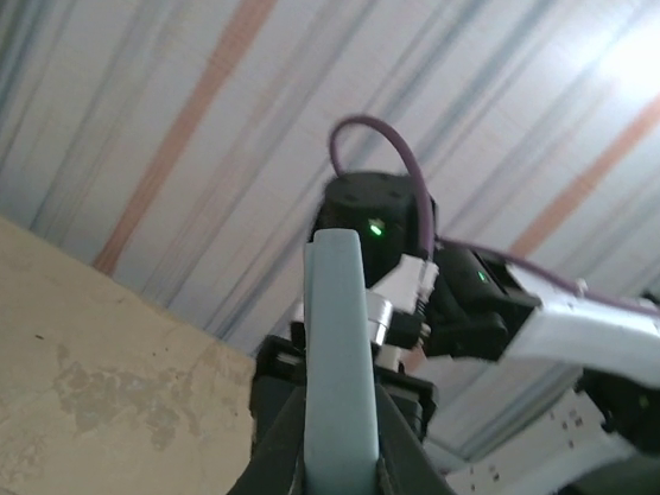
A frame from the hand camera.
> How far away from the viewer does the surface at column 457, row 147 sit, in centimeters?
About 66.8 centimeters.
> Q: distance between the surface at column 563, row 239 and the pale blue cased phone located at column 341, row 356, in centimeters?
My estimate is 74.1 centimeters.
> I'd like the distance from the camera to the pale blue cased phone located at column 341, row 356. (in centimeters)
Estimated at 8.3 centimeters.
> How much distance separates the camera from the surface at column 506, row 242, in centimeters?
I'd say 72.9 centimeters.
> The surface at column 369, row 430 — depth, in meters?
Looks like 0.073 meters.
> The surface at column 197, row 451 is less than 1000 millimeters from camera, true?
Yes.
